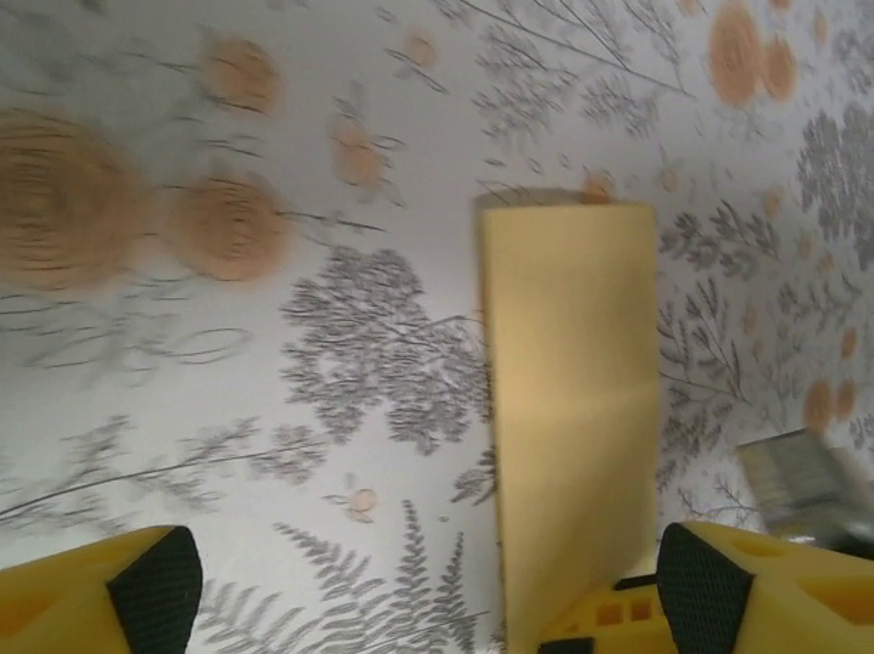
Along its own axes, the gripper should go toward the yellow paper sheet @ x=569, y=268 by 55 millimetres right and 5 millimetres up.
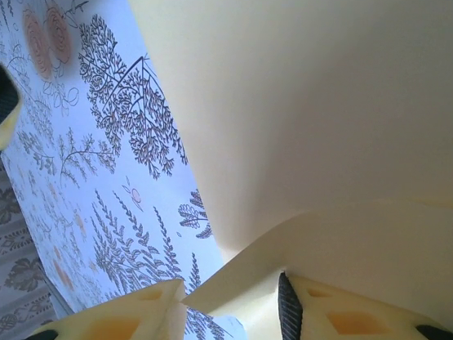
Along its own axes, the gripper should go toward the orange rose @ x=36, y=39 by 115 millimetres left and 63 millimetres up.
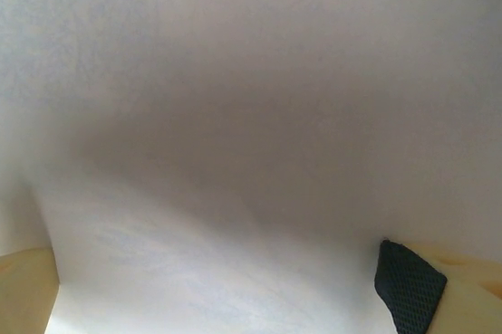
Along its own axes, the gripper should go toward the paper @ x=229, y=100 by 2 millimetres right and 44 millimetres up.
